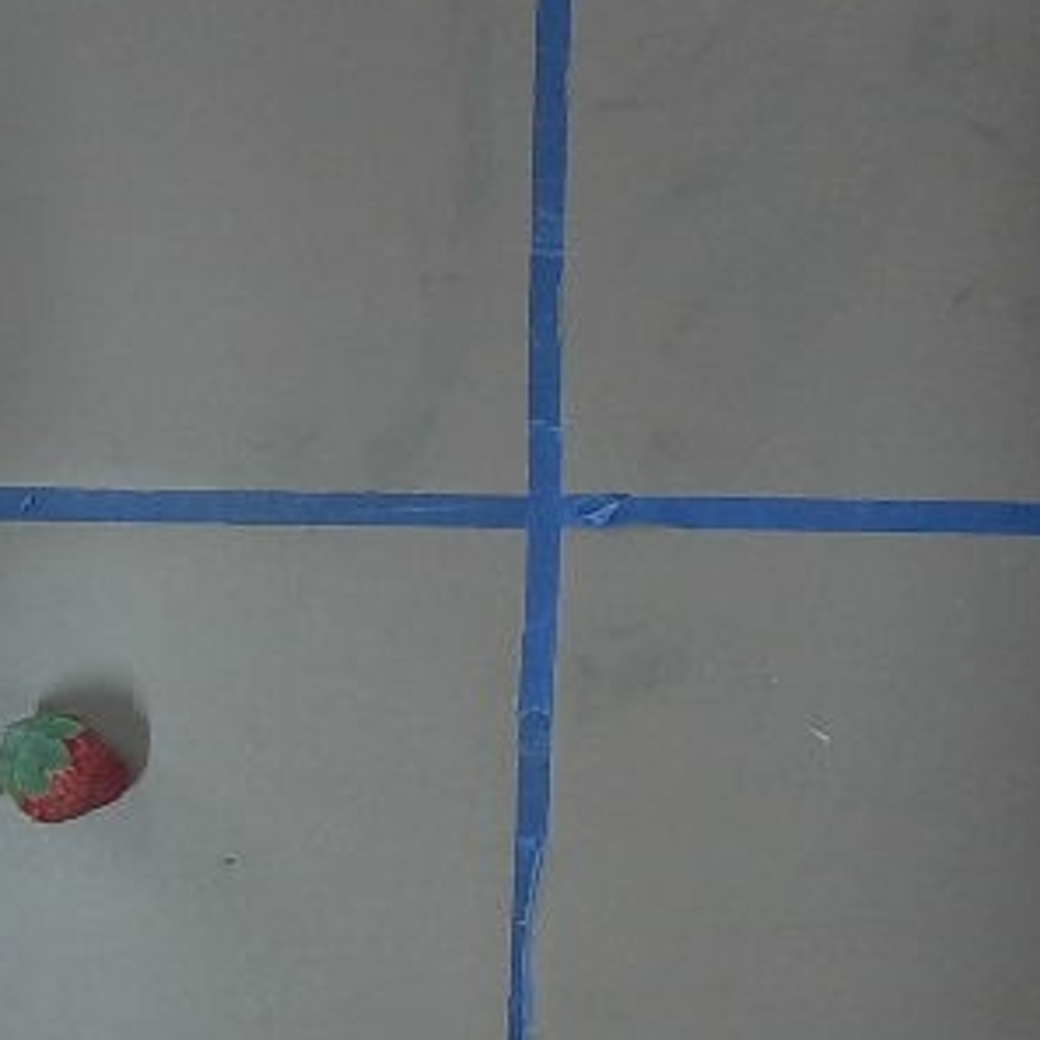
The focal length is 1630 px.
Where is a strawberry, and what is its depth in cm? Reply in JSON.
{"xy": [61, 772], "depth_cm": 46.1}
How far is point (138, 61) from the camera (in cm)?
46.7
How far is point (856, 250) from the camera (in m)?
0.483
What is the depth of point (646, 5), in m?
0.471
